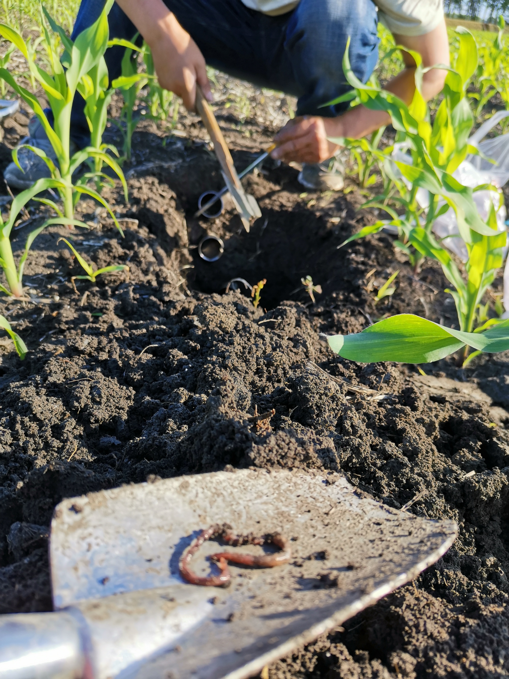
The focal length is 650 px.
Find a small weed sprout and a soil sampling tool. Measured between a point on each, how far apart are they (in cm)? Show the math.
Small weed sprout: at (89, 269), depth: about 87.3 cm
Soil sampling tool: at (227, 164), depth: about 94.6 cm
Gap in the image plane: about 24.5 cm
Depth gap = 94.6 - 87.3 = 7.3 cm
Straight-line distance = sqrt(gap in the image plane^2 + depth gap^2) = sqrt(24.5^2 + 7.3^2) = 25.6 cm
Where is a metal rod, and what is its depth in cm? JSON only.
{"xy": [240, 177], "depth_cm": 111.0}
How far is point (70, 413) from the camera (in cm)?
69.5
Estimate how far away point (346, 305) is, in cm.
91.7
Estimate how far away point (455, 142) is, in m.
0.90
